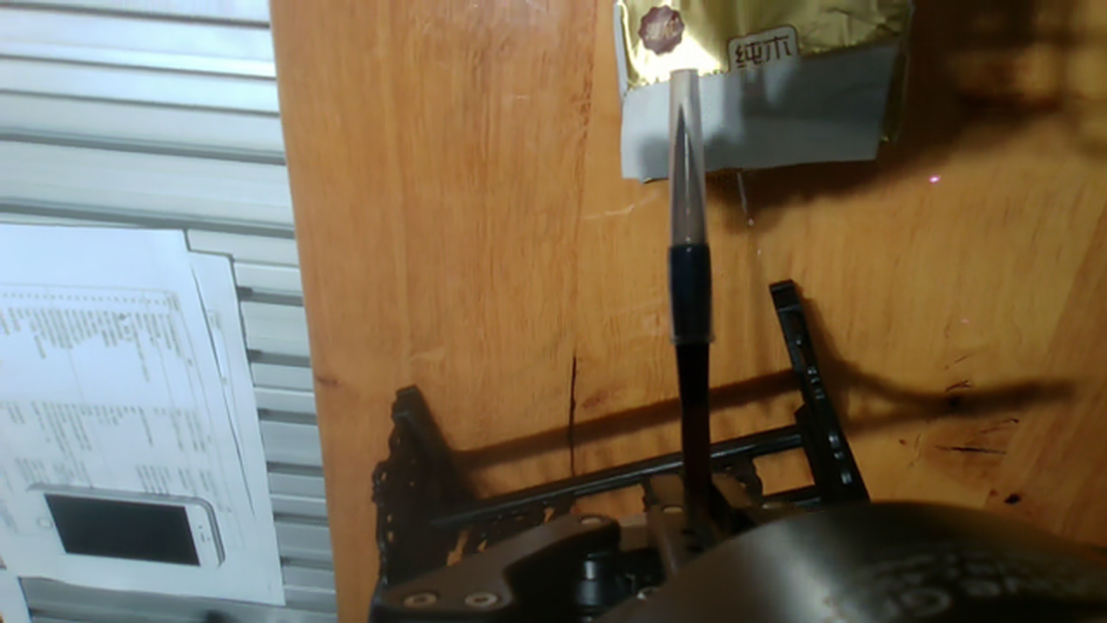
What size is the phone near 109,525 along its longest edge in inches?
5.5
